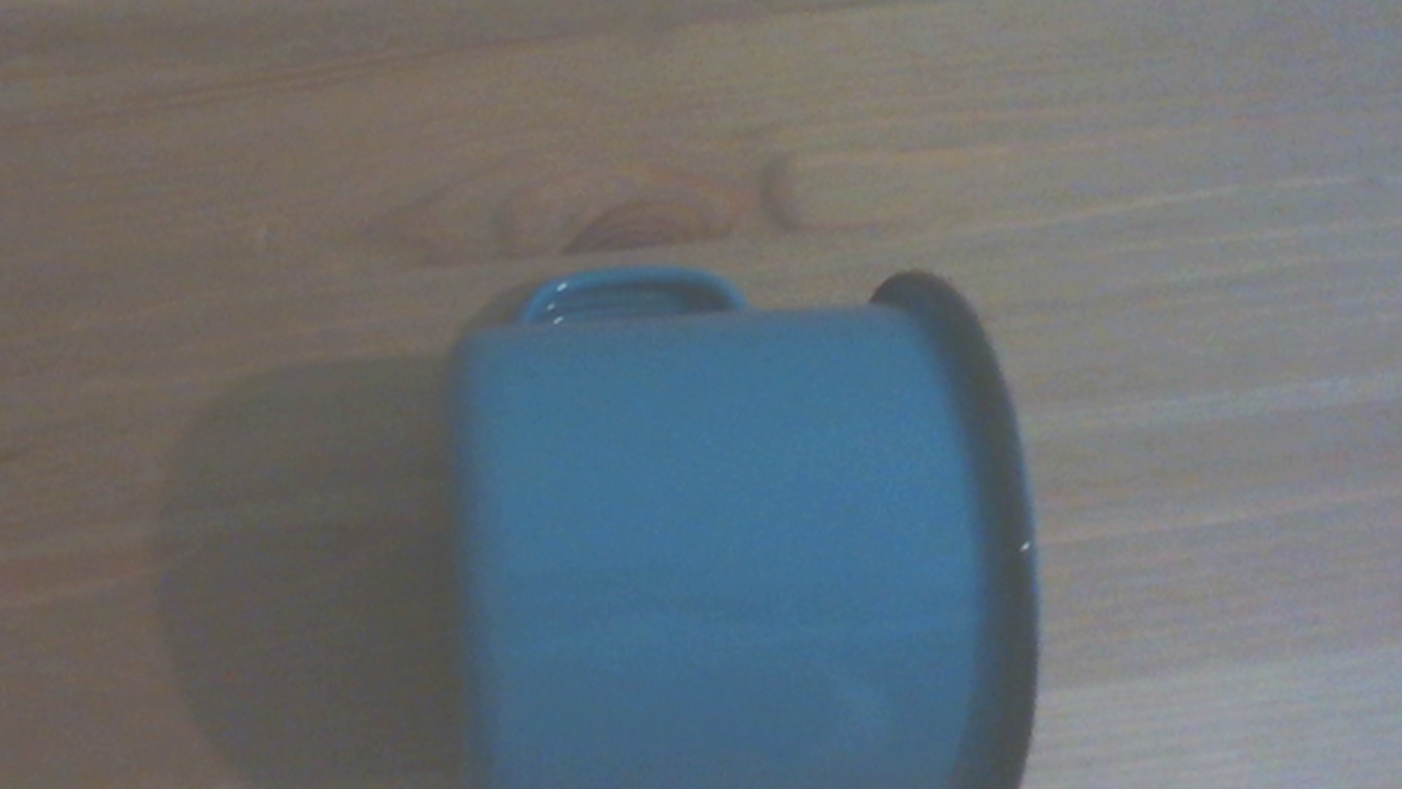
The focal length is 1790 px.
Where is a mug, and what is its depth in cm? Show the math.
Position in the image: (748, 532)
Edge pixels: (457, 556), (1032, 556)
Apparent size = 1032 - 457 = 575 px
True size ≈ 8.0 cm
Distance = focal length * true size / apparent size = 1790 * 8.0 / 575 = 24.9 cm
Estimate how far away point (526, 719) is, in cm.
24.8
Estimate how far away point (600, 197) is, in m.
0.35
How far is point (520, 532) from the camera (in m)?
0.25
